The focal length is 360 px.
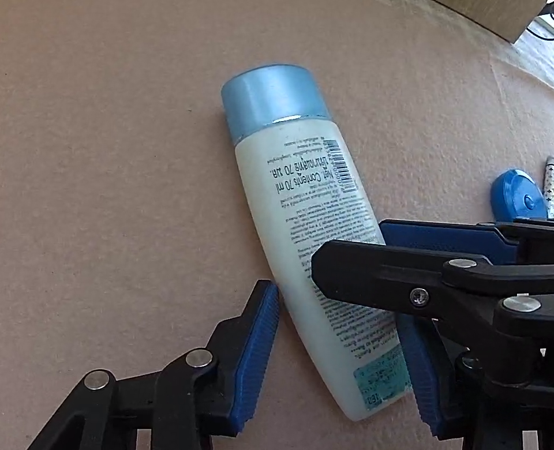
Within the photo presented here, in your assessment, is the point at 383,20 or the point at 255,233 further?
the point at 383,20

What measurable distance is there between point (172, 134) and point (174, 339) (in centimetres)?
8.4

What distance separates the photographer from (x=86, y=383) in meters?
0.07

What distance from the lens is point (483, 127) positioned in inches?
8.39

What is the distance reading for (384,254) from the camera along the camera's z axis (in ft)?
0.31

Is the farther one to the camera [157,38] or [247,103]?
[157,38]

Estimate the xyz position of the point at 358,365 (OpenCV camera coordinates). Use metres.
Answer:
(0.027, 0.049, 0.115)

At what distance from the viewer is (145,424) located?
7.0 cm

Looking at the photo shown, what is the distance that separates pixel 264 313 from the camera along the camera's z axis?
0.344ft

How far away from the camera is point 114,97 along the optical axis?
0.471 ft

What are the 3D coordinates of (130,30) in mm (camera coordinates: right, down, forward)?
(-83, -99, 157)

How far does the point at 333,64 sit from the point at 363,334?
0.15m

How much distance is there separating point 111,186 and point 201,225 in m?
0.04

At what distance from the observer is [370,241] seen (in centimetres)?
12.7

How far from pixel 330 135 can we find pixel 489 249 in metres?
0.08

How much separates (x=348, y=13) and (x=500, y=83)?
0.15m

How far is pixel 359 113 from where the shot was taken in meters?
0.18

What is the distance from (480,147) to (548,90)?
19.6 centimetres

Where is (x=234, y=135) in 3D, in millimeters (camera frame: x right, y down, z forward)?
(-18, -35, 138)

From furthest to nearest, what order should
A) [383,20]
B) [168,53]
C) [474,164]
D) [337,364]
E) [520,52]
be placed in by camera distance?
[520,52]
[383,20]
[474,164]
[168,53]
[337,364]

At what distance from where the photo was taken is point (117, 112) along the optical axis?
142mm

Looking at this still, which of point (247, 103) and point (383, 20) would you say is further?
point (383, 20)

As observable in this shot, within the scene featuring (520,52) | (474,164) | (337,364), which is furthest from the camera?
(520,52)
